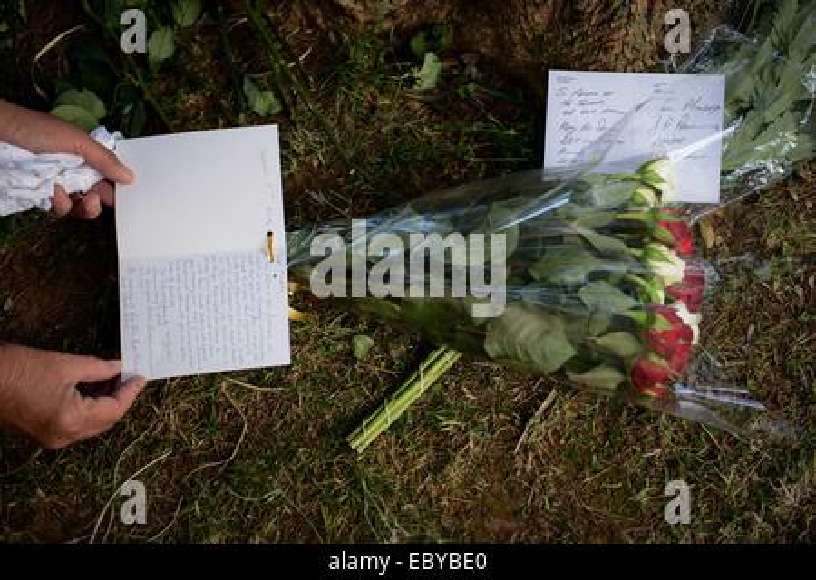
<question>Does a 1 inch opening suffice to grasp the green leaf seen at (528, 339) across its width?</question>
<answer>no</answer>
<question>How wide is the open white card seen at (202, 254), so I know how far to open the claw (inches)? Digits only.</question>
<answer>6.0</answer>
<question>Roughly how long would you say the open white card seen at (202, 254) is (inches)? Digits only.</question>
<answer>8.8</answer>
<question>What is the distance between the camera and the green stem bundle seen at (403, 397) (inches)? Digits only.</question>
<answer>45.9</answer>
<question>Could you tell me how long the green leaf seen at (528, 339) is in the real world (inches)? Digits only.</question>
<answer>3.0</answer>
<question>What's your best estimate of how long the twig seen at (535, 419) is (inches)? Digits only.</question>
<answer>2.8</answer>
